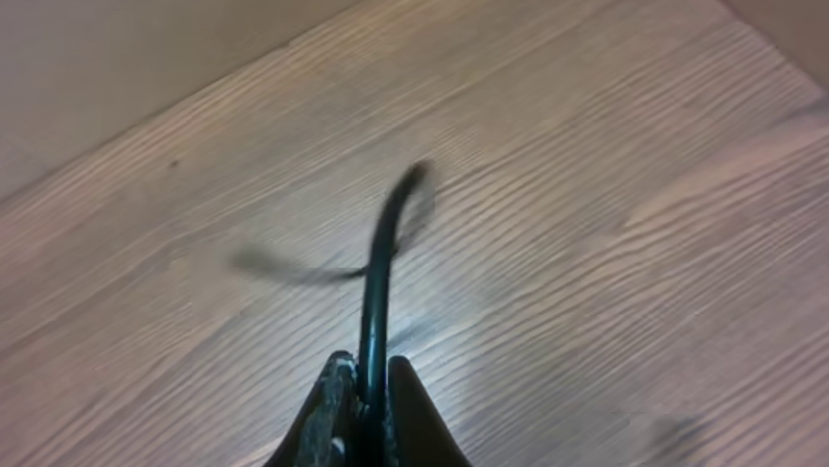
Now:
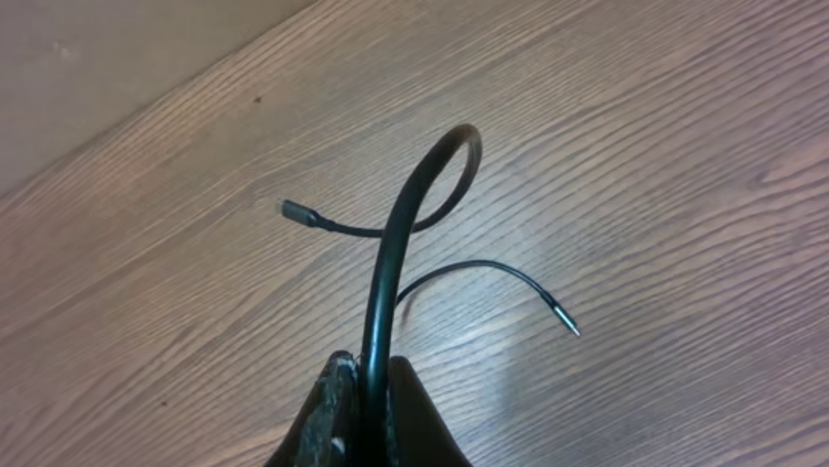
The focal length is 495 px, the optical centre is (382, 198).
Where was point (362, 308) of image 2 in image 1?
[279, 363]
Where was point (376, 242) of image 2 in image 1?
[292, 297]
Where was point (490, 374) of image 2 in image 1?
hidden
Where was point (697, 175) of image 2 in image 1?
[573, 223]
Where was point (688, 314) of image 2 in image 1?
[574, 346]
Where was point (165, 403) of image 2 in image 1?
out of view
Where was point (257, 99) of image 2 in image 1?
[174, 163]
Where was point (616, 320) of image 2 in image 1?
[515, 356]
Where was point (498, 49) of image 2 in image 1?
[400, 116]
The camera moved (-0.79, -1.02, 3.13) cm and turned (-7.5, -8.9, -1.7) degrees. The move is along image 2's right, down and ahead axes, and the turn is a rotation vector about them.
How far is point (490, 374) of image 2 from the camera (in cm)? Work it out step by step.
Same point in image 1: hidden, so can't triangulate
Estimated depth ≈ 41.2 cm
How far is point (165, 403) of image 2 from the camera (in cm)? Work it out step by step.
Same point in image 1: out of view, so can't triangulate
Estimated depth ≈ 47.7 cm
